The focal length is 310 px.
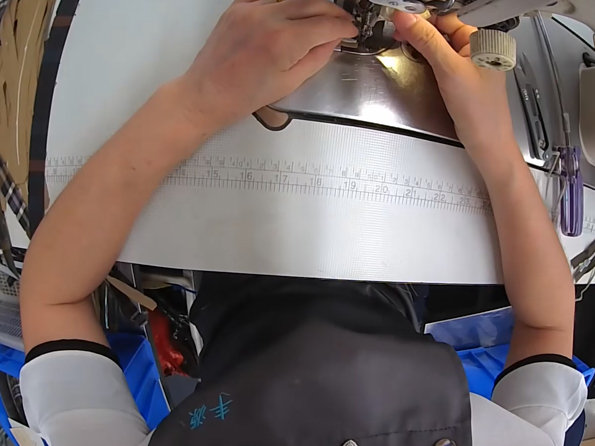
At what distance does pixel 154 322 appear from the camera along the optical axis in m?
0.815

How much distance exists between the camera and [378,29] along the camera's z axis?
19.6 centimetres

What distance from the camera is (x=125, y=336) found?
1.629 ft

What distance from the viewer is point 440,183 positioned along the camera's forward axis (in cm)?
22.9

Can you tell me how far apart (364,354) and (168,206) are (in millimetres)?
179

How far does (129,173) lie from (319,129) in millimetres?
136

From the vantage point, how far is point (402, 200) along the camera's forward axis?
0.231m

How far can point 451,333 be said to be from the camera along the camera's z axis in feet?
1.931

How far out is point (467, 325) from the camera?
0.582 m

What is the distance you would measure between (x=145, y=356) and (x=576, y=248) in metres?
0.719

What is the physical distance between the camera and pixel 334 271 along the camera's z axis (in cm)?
24.1

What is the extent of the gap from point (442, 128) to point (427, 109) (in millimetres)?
20

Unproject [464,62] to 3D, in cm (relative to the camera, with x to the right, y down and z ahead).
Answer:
(9.8, -9.9, 14.7)

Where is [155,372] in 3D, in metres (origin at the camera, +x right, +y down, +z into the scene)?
(-0.303, 0.304, 0.536)

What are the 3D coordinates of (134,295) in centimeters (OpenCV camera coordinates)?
(-30.7, 12.9, 50.5)

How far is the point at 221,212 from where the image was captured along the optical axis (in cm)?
22.5

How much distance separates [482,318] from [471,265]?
0.447m
